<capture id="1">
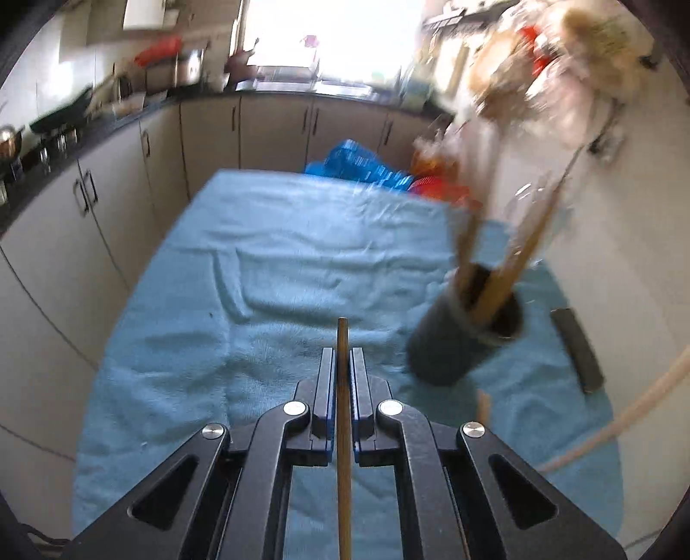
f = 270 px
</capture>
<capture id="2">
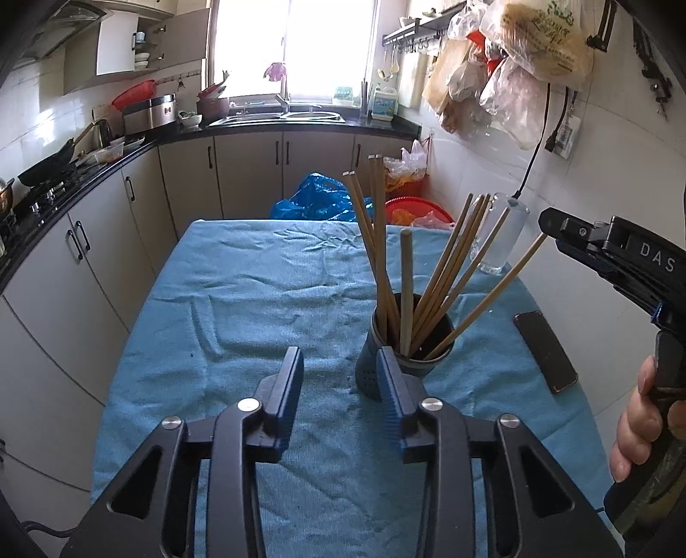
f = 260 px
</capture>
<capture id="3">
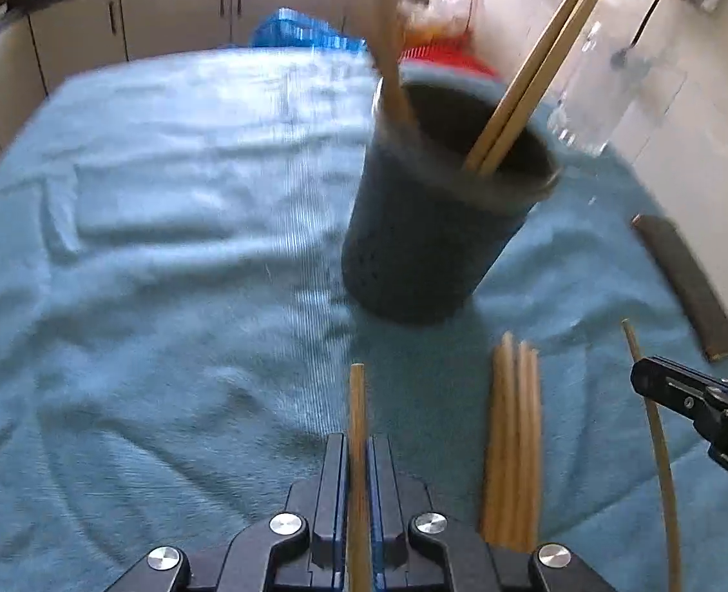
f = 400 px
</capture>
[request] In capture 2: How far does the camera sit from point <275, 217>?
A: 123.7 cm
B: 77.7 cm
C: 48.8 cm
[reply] B
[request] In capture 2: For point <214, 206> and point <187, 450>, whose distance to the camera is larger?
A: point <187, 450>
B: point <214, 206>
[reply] B
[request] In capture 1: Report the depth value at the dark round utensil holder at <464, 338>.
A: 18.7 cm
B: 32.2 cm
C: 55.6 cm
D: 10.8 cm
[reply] A
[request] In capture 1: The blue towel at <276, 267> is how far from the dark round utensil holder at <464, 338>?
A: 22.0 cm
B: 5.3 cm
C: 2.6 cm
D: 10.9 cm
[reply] A
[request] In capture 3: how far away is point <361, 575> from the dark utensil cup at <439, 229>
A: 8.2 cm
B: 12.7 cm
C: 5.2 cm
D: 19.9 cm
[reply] B
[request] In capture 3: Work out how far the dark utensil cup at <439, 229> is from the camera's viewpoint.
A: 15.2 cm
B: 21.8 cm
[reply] A
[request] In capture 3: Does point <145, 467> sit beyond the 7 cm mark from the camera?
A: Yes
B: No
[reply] A
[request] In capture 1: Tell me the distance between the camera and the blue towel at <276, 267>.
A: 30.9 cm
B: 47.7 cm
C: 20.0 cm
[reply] A
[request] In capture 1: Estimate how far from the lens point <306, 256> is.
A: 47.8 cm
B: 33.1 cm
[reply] B
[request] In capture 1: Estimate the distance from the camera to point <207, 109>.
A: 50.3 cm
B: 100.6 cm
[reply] B
